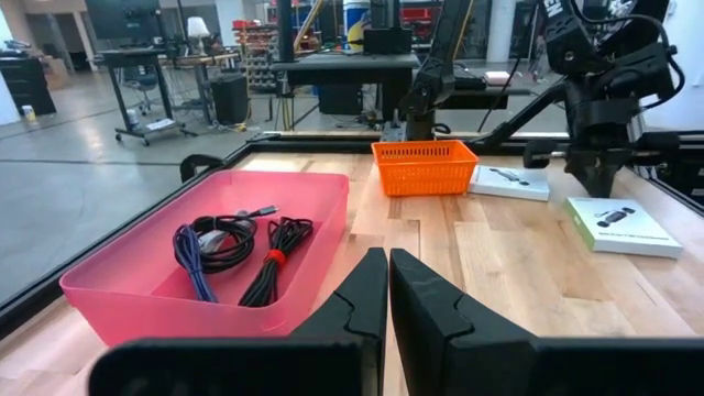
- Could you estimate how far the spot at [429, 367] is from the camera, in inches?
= 2.6
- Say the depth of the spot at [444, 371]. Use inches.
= 2.3
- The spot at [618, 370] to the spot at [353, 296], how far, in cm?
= 4.6
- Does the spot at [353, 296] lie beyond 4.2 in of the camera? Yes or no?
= no
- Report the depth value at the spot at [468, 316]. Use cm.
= 6.5
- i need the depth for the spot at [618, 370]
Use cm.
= 3.6
